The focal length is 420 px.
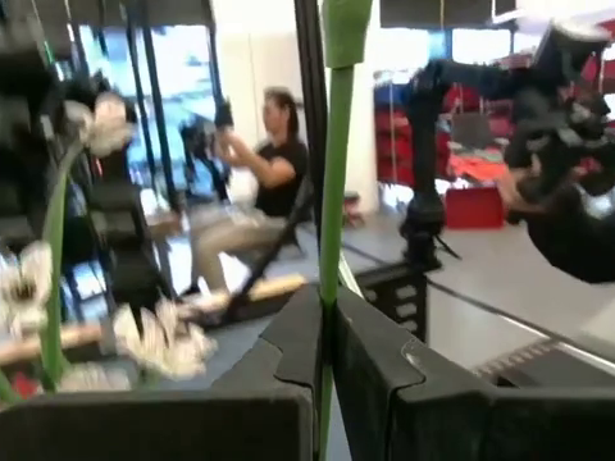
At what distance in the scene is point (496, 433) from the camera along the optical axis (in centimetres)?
3.6

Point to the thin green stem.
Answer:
(326, 288)

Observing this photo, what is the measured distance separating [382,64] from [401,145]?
102.0 cm

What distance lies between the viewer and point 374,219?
4974 millimetres

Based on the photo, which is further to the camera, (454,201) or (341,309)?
(454,201)

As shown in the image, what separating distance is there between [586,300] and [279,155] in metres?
2.174

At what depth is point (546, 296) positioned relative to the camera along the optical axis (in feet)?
9.320

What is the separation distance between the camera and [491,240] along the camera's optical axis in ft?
13.600

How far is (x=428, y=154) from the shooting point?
866mm

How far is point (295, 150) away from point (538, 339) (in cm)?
175.8

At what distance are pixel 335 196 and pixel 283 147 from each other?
2589 millimetres

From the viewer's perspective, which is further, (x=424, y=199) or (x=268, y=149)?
(x=268, y=149)

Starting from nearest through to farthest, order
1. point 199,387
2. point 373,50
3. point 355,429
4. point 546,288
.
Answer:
1. point 355,429
2. point 199,387
3. point 546,288
4. point 373,50

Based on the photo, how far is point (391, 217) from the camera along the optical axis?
4975 mm

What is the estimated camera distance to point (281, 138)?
269.6cm

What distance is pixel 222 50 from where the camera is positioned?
182.10 inches

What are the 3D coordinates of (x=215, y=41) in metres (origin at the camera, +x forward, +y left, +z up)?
(4.576, 1.025, 2.105)

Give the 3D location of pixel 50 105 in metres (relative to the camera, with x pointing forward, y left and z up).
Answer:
(0.304, 0.195, 0.095)
